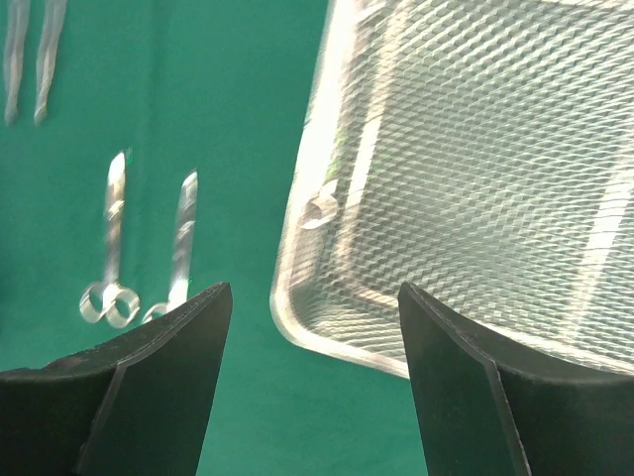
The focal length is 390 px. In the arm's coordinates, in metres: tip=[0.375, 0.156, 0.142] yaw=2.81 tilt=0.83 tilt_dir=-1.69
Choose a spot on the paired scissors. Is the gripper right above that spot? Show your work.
Paired scissors: pixel (109, 290)
Spot straight below the gripper: (356, 258)
Error right in the picture ≈ -0.205 m
Error up in the picture ≈ -0.031 m
Picture right, in the arm's axes = (cos(yaw), sin(yaw)) = (cos(2.81), sin(2.81)) = (-0.946, 0.326)
Picture up, in the arm's axes = (-sin(yaw), cos(yaw)) = (-0.326, -0.946)
Move = error right * picture right + error up * picture up = -0.205 * (-0.946, 0.326) + (-0.031) * (-0.326, -0.946) = (0.204, -0.038) m
Goal = tip + move = (0.375, 0.156) + (0.204, -0.038) = (0.579, 0.118) m
Distance to move = sqrt(0.204^2 + (-0.038)^2) = 0.208 m
Lined up (within 0.02 m)? 0.208 >= 0.02, so no
